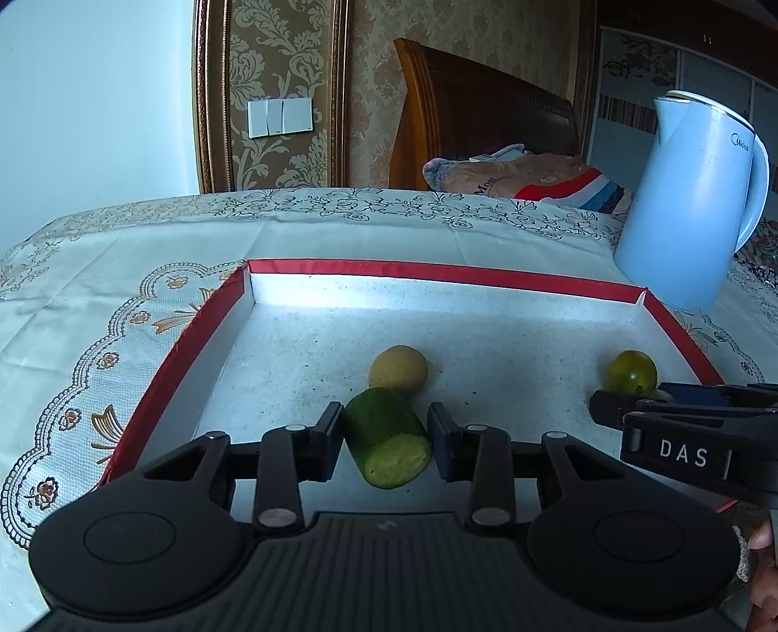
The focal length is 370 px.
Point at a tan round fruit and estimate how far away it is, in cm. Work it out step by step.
Position in the image: (398, 367)
Edges: (372, 364), (427, 372)
Size in the image = √((427 − 372)² + (372 − 364)²) = 56 px
Physical size ≈ 2.8 cm
Depth = focal length × physical size ÷ size in the image = 370 × 2.8 ÷ 56 = 18.5 cm
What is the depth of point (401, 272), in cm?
24.4
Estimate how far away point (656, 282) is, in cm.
30.9
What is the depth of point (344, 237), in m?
0.358
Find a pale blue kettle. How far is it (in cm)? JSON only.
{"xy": [681, 229], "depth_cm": 27.2}
